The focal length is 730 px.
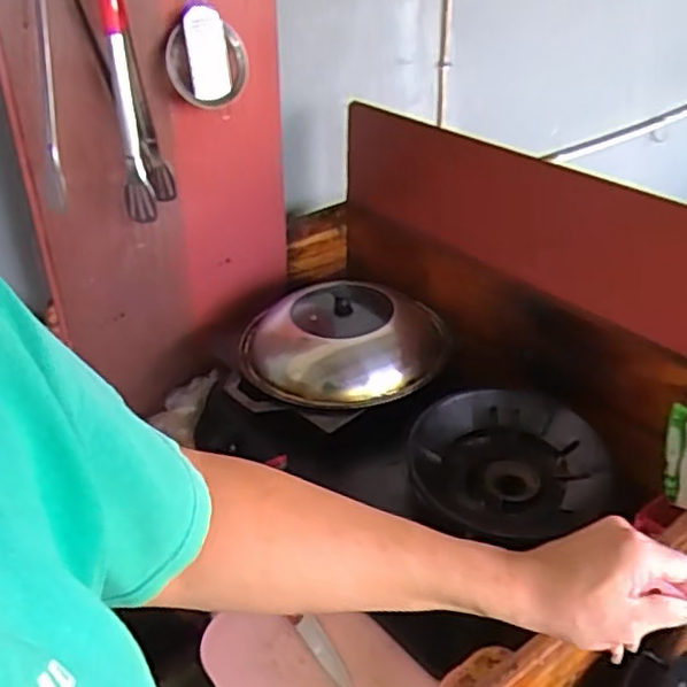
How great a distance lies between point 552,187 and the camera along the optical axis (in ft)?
3.373

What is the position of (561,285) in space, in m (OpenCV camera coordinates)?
(0.328, -0.087, 1.093)

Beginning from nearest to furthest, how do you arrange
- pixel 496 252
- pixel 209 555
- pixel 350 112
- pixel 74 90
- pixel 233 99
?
pixel 209 555 < pixel 74 90 < pixel 233 99 < pixel 496 252 < pixel 350 112

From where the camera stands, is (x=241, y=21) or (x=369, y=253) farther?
(x=369, y=253)

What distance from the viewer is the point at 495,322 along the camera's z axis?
3.731 ft

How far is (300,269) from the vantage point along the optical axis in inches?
54.45

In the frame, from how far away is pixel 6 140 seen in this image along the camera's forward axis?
95.2 cm

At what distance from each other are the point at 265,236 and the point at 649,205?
2.126 ft

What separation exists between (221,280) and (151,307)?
138 millimetres

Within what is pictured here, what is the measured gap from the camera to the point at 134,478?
38.1 centimetres

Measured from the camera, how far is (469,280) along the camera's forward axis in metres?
1.170

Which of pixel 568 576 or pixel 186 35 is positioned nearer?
pixel 568 576

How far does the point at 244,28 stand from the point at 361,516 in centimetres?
86.4

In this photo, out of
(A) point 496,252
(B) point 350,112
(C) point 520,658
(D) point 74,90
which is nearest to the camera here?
(C) point 520,658

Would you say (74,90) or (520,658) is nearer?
(520,658)

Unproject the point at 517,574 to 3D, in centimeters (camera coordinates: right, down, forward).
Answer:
(11.8, 15.6, 49.0)

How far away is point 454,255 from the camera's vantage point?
46.92 inches

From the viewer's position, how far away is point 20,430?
28.1 cm

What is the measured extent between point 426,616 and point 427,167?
0.737 meters

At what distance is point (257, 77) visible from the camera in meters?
1.111

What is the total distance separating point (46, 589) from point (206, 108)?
89.3 cm

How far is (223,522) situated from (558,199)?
2.468 ft

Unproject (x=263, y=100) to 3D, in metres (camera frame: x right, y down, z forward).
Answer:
(-0.126, -0.382, 1.142)
